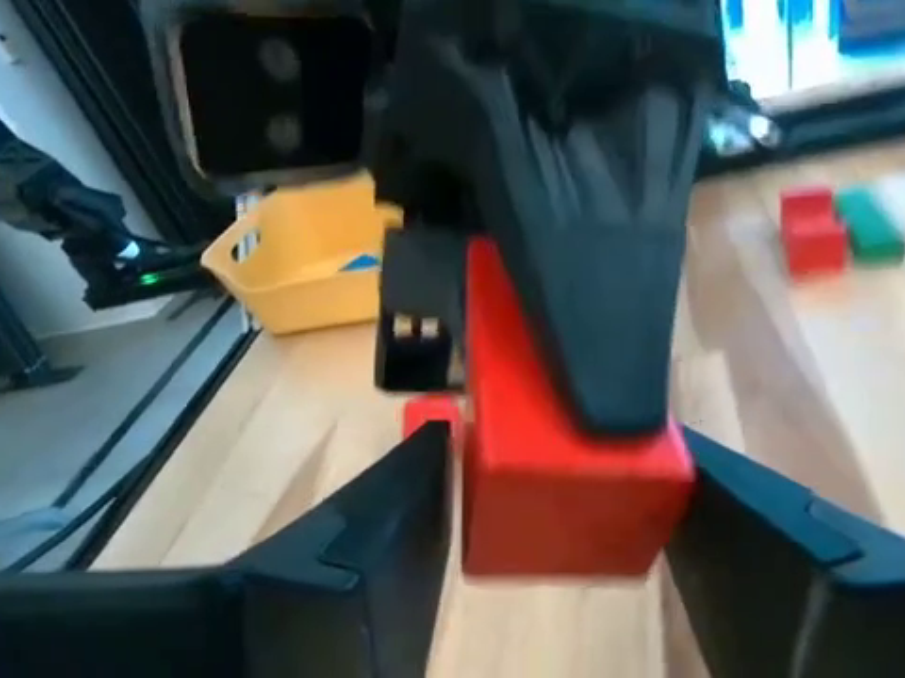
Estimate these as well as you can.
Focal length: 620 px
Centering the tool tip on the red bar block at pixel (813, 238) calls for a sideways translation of 17 cm right.
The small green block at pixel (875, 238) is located 33 cm from the end effector's fingertips.
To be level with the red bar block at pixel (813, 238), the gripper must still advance 26 cm.
